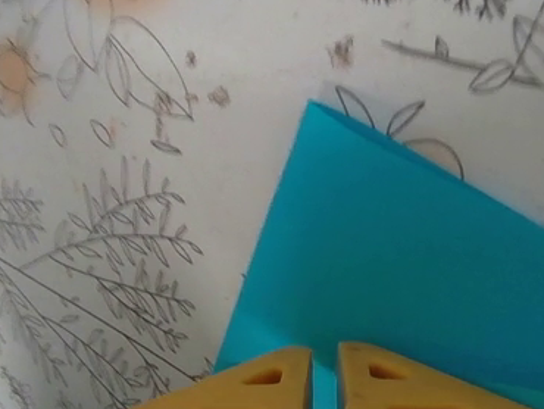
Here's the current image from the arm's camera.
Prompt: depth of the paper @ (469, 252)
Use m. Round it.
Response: About 0.08 meters.

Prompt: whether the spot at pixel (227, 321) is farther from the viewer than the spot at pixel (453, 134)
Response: Yes.

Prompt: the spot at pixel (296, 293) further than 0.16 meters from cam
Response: No.

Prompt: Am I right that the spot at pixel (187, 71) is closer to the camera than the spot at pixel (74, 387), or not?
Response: Yes.

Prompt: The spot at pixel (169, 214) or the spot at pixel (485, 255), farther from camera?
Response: The spot at pixel (169, 214).

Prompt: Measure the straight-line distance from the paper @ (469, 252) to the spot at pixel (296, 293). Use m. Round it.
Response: About 0.03 meters.

